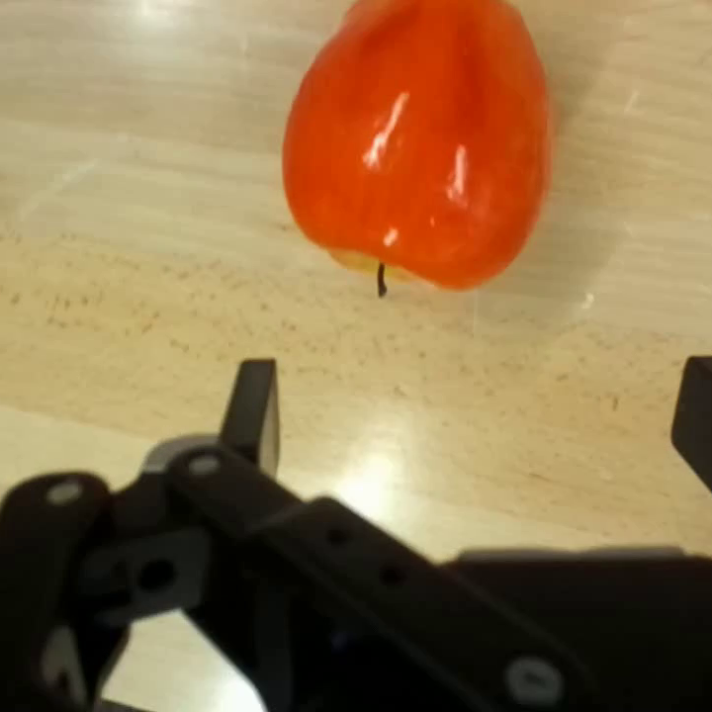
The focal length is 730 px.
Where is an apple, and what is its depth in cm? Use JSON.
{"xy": [418, 144], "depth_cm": 18.1}
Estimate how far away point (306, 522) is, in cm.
9.1
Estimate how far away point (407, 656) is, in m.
0.07
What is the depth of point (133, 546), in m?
0.11
